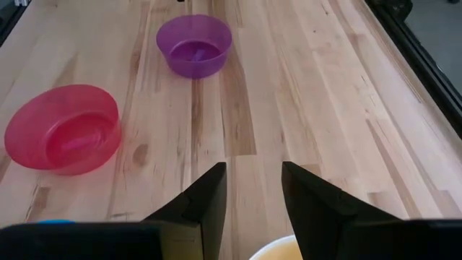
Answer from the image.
Query: I want to know how far the purple bowl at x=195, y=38 is from the camera. Measure in centimeters. Round it.
Result: 42 cm
Query: lateral/vertical alignment correction for the purple bowl
Measure in centimeters. Round it.
Result: left by 9 cm and up by 6 cm
